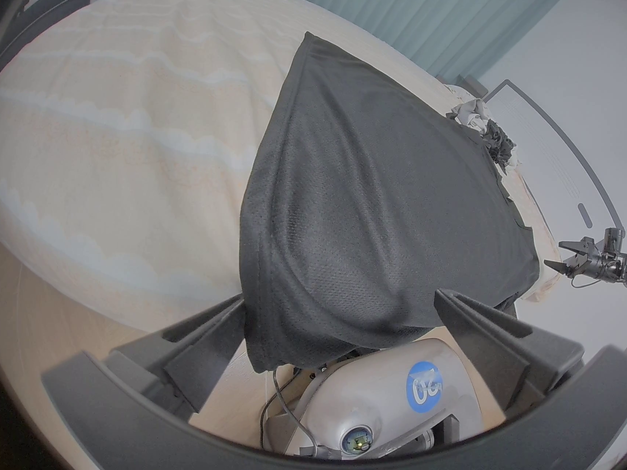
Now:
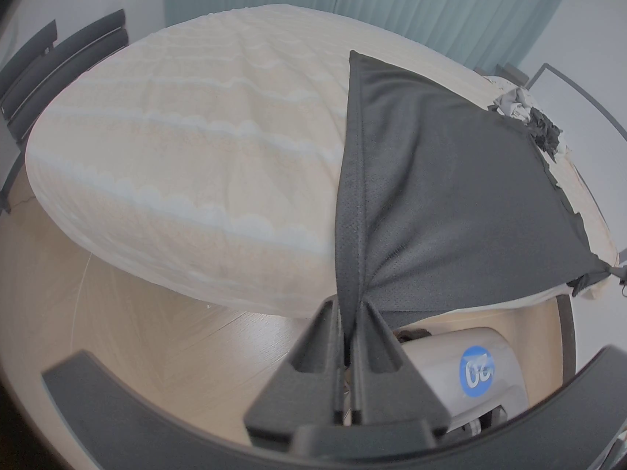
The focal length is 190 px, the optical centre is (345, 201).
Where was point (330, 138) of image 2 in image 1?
[244, 136]
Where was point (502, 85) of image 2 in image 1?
[461, 95]
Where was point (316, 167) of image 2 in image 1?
[214, 181]
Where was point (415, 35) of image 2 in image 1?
[382, 34]
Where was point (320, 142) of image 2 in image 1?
[227, 141]
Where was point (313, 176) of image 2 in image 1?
[206, 194]
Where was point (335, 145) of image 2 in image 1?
[248, 147]
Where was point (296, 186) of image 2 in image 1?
[179, 210]
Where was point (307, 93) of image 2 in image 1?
[232, 74]
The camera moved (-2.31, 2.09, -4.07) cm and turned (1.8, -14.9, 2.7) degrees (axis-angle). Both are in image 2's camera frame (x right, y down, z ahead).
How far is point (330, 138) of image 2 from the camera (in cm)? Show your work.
Match in image 1: (244, 136)
Lens distortion: too large to triangulate
Depth ≈ 16.8 cm
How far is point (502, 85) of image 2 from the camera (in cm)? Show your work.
Match in image 1: (461, 95)
Lens distortion: too large to triangulate
Depth ≈ 99.0 cm
